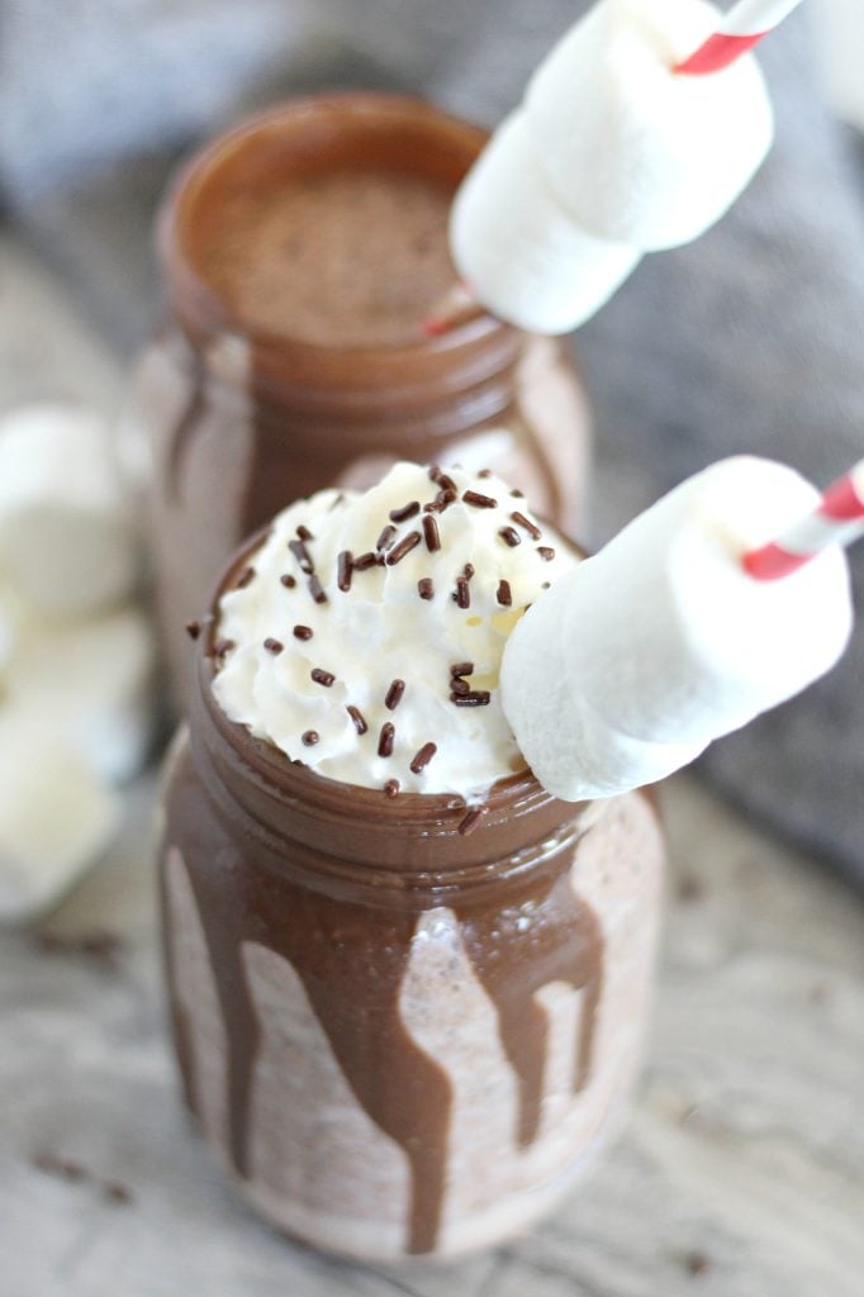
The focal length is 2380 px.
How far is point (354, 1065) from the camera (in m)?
0.401
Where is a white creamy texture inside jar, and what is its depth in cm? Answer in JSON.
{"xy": [387, 630], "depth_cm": 37.1}
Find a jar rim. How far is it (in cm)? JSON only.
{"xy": [374, 801], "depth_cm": 36.2}
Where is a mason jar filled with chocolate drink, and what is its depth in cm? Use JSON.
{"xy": [394, 884], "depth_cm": 37.2}
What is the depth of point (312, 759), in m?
0.366
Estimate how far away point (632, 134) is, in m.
0.393
